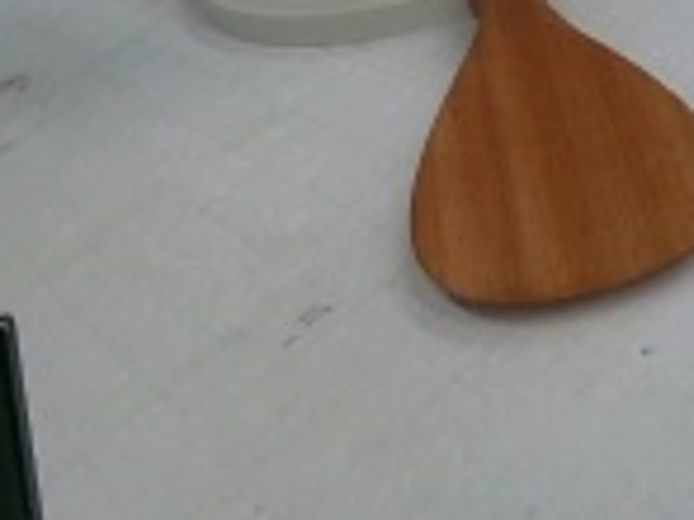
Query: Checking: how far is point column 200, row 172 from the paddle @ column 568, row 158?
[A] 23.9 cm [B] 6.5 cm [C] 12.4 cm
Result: [C] 12.4 cm
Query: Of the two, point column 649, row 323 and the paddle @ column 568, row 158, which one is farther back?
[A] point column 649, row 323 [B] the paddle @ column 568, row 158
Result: [B] the paddle @ column 568, row 158
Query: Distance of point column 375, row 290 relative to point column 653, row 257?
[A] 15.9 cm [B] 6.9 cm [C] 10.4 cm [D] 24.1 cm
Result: [B] 6.9 cm
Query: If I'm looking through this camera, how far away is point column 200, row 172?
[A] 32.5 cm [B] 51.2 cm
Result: [A] 32.5 cm
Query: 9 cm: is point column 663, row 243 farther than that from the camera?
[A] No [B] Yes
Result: [B] Yes
